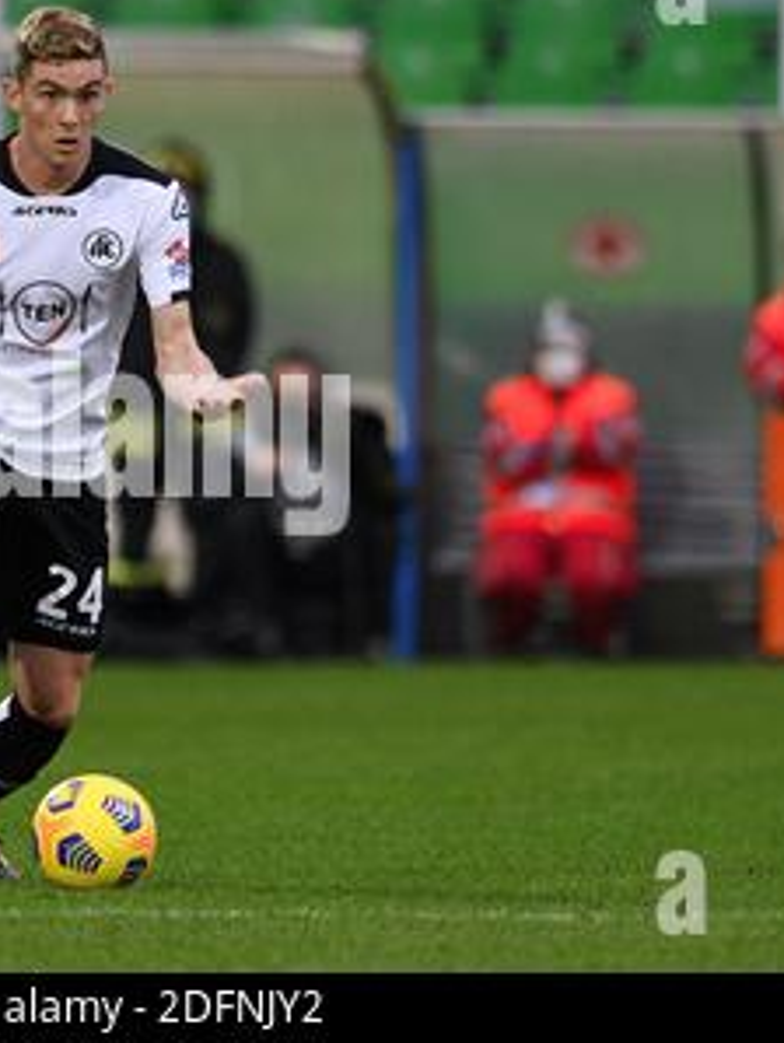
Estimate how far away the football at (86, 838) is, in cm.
999.2
